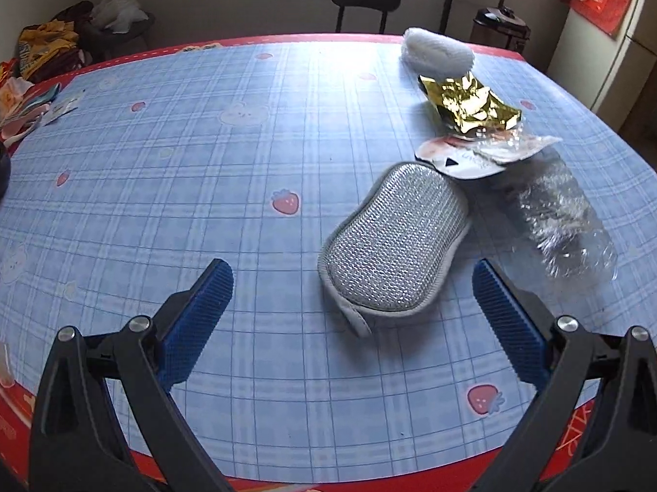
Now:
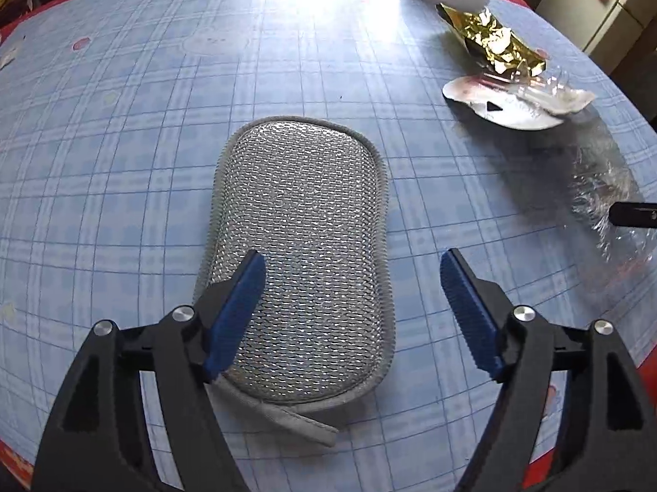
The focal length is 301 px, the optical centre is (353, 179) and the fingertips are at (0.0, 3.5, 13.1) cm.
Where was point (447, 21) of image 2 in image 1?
[423, 91]
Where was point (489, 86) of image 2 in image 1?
[453, 145]
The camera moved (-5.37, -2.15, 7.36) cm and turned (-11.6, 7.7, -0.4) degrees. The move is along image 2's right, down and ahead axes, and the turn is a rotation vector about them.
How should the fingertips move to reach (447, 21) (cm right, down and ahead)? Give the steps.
Match in image 1: (423, 91)
Lens distortion: too large to triangulate
Depth ≈ 26.5 cm
Right of the camera ≈ 9.5 cm
Down from the camera ≈ -16.1 cm
Offset = (right, down, depth) - fingertips = (9.5, -16.1, 26.5) - (0.0, 3.5, 13.1) = (9.5, -19.6, 13.4) cm
Between the fingers? no
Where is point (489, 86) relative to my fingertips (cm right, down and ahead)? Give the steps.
Match in image 1: (453, 145)
Lens distortion: too large to triangulate
Depth ≈ 23.8 cm
Right of the camera ≈ 12.0 cm
Down from the camera ≈ -8.3 cm
Offset = (right, down, depth) - fingertips = (12.0, -8.3, 23.8) - (0.0, 3.5, 13.1) = (12.0, -11.8, 10.7) cm
Between the fingers? no
